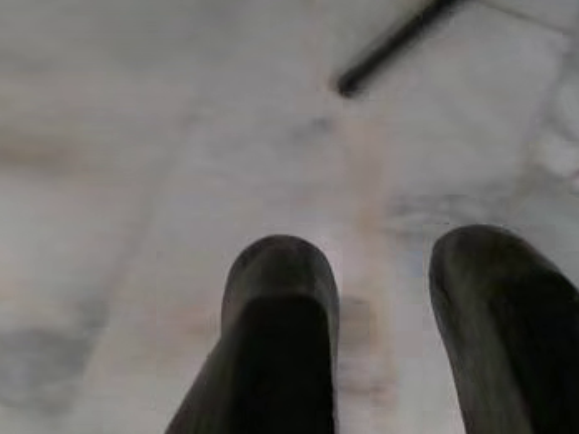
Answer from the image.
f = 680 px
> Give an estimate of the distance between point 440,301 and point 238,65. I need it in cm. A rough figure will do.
62
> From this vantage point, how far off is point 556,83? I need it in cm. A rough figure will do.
67
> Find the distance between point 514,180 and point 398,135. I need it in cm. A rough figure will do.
12
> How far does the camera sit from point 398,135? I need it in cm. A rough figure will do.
67
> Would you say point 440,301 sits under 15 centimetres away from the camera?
Yes
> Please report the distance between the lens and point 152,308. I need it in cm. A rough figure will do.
65
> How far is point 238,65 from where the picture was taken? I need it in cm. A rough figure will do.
68
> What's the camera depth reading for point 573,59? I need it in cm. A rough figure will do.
68
